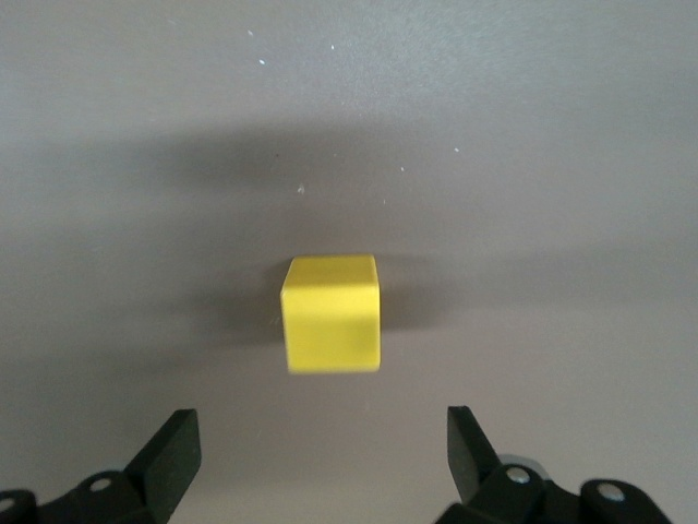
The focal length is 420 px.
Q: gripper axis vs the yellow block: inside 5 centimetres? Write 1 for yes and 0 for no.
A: 1
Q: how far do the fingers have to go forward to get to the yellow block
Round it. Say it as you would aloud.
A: five centimetres
